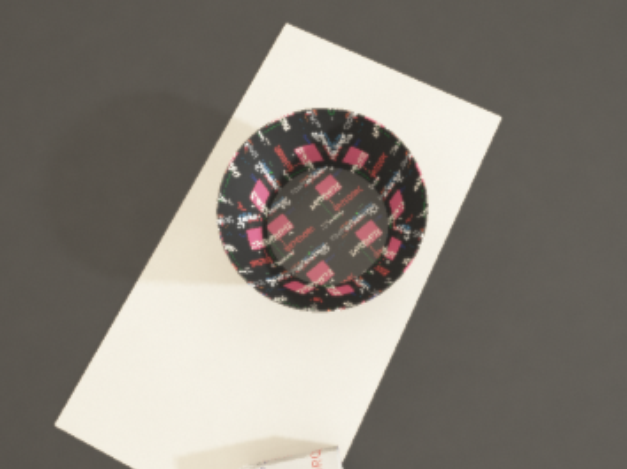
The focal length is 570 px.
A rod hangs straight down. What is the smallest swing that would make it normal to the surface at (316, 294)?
65°.
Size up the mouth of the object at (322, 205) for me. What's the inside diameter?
147 millimeters.
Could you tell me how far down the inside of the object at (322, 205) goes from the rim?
59 millimeters.
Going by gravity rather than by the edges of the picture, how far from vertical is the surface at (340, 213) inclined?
90°.
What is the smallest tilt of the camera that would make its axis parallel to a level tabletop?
77°.
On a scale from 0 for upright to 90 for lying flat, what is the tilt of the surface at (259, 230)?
27°.
